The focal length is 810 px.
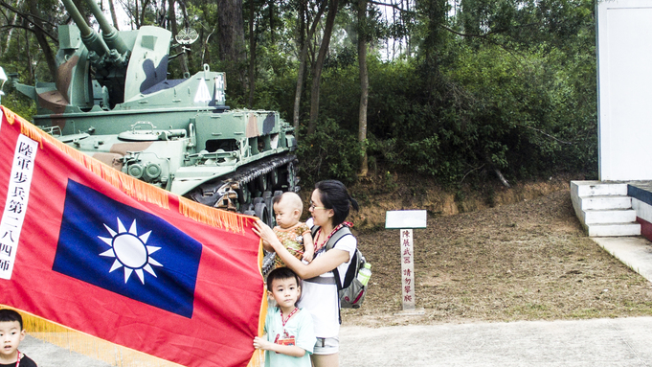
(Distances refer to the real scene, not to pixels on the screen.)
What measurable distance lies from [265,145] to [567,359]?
6947 mm

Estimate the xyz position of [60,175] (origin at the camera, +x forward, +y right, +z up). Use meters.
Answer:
(3.81, -1.22, 0.03)

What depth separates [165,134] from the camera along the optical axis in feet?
27.3

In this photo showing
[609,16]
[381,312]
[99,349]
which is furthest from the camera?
[609,16]

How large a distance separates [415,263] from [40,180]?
24.3ft

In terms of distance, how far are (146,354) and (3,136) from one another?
1181mm

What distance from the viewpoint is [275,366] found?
3879 mm

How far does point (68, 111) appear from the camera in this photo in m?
9.56

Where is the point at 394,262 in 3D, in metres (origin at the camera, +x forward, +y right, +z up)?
(11.05, 0.96, -1.08)

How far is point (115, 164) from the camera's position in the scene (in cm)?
746

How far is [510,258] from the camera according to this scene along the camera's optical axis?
10539 millimetres

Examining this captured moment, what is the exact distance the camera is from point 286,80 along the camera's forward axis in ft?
59.7

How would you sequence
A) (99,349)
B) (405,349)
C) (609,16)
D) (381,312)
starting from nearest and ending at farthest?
(99,349) < (405,349) < (381,312) < (609,16)

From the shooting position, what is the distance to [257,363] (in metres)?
4.03

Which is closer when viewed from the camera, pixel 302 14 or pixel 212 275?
pixel 212 275

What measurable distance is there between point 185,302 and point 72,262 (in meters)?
0.55

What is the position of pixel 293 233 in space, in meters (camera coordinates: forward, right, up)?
(4.01, -0.16, -0.25)

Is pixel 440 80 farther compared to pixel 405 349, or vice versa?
pixel 440 80

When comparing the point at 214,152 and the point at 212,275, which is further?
the point at 214,152

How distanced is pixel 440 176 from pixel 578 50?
3.76 metres

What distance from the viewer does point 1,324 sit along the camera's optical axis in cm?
350

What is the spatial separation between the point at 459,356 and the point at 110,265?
3149mm

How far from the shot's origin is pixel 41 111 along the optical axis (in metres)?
9.82
